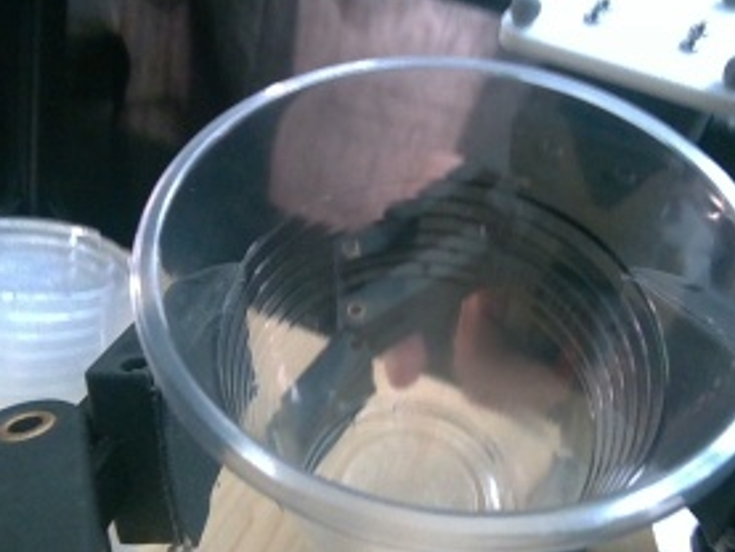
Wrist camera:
Q1. How far is it from the spot at pixel [593, 192] over to the cup @ [463, 298]?
A1. roughly 48 mm

Q2. Of the two, the spot at pixel [593, 192] and the spot at pixel [659, 33], which is closest to the camera?
A2. the spot at pixel [593, 192]

Q3. Need to know the nearer one: the spot at pixel [577, 189] or the cup @ [463, 298].
A3. the spot at pixel [577, 189]

Q4. Say which is more distant from the camera: the spot at pixel [226, 540] or the spot at pixel [35, 505].
A4. the spot at pixel [226, 540]

Q5. Camera-to-spot at pixel [115, 394] range?
A5. roughly 73 mm

Q6. Let me know whether the spot at pixel [218, 62] is farther from the camera than 600 mm. True or false?
A6. true

